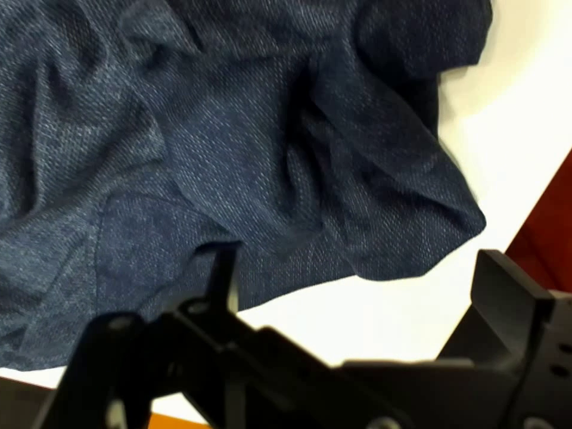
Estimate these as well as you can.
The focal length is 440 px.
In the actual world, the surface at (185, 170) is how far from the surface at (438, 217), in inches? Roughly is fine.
About 9 in.
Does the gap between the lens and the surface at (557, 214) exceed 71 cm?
Yes.
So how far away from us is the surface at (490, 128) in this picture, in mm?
About 398 mm.
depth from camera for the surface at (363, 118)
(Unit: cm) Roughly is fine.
About 34 cm.
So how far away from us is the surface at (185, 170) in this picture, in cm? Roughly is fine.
About 36 cm.
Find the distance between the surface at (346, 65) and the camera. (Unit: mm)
About 324 mm.
